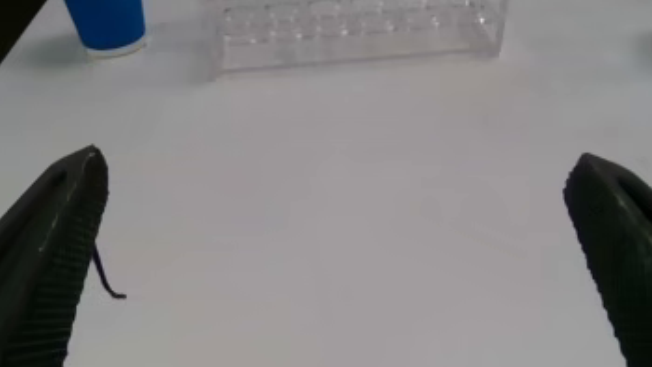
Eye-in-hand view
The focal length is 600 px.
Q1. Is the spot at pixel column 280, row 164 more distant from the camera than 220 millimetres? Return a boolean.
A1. true

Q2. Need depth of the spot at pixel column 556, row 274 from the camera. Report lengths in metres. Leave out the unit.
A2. 0.321

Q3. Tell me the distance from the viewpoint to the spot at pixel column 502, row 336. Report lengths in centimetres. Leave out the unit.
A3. 29.3

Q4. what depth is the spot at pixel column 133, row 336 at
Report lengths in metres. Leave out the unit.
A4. 0.296

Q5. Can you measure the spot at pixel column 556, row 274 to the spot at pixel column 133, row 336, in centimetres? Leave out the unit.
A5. 22.0

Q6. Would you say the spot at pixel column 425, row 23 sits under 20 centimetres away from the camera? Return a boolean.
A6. false

